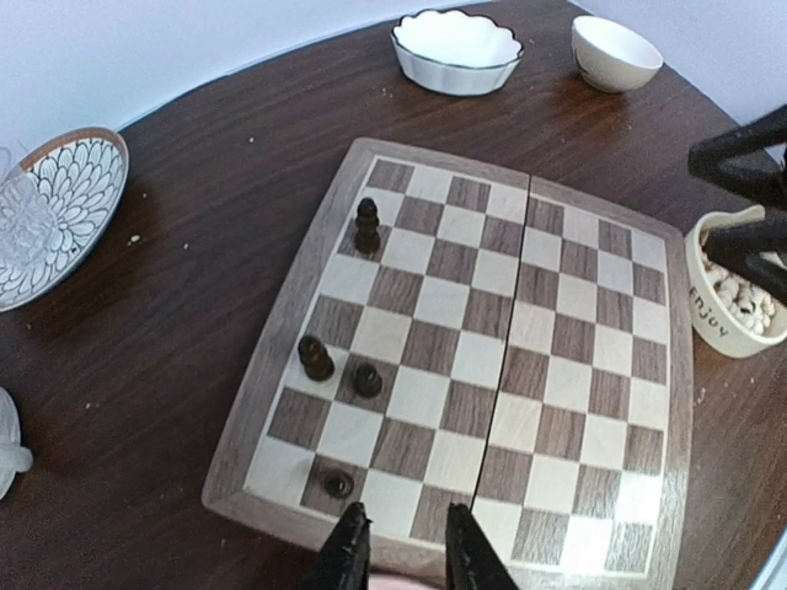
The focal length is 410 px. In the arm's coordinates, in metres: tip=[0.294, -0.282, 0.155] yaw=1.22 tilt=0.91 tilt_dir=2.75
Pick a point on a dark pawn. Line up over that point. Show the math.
Dark pawn: at (367, 221)
Going straight down, the gripper lands at: (397, 513)
Error right in the image ≈ -0.022 m
Error up in the image ≈ 0.159 m
Image right, in the arm's axes = (cos(yaw), sin(yaw)) = (cos(1.22), sin(1.22)) = (0.344, 0.939)
Image up, in the arm's axes = (-sin(yaw), cos(yaw)) = (-0.939, 0.344)
Move = error right × image right + error up × image up = -0.022 × (0.344, 0.939) + 0.159 × (-0.939, 0.344) = (-0.157, 0.034) m
Goal = tip + move = (0.294, -0.282) + (-0.157, 0.034) = (0.137, -0.248) m
Length of the move = √((-0.157)² + 0.034²) = 0.161 m
Already lined up (within 0.02 m)? 0.161 ≥ 0.02, so no
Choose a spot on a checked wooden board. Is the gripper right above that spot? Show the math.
Checked wooden board: at (514, 310)
Going straight down, the gripper lands at: (397, 513)
Error right in the image ≈ 0.071 m
Error up in the image ≈ 0.120 m
Image right, in the arm's axes = (cos(yaw), sin(yaw)) = (cos(1.22), sin(1.22)) = (0.344, 0.939)
Image up, in the arm's axes = (-sin(yaw), cos(yaw)) = (-0.939, 0.344)
Move = error right × image right + error up × image up = 0.071 × (0.344, 0.939) + 0.120 × (-0.939, 0.344) = (-0.088, 0.108) m
Goal = tip + move = (0.294, -0.282) + (-0.088, 0.108) = (0.206, -0.174) m
Length of the move = √((-0.088)² + 0.108²) = 0.139 m
Lined up (within 0.02 m)? 0.139 ≥ 0.02, so no
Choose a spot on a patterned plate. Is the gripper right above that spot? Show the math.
Patterned plate: at (62, 193)
Going straight down, the gripper lands at: (397, 513)
Error right in the image ≈ -0.340 m
Error up in the image ≈ 0.242 m
Image right, in the arm's axes = (cos(yaw), sin(yaw)) = (cos(1.22), sin(1.22)) = (0.344, 0.939)
Image up, in the arm's axes = (-sin(yaw), cos(yaw)) = (-0.939, 0.344)
Move = error right × image right + error up × image up = -0.340 × (0.344, 0.939) + 0.242 × (-0.939, 0.344) = (-0.344, -0.236) m
Goal = tip + move = (0.294, -0.282) + (-0.344, -0.236) = (-0.050, -0.518) m
Length of the move = √((-0.344)² + (-0.236)²) = 0.417 m
Lined up (within 0.02 m)? 0.417 ≥ 0.02, so no
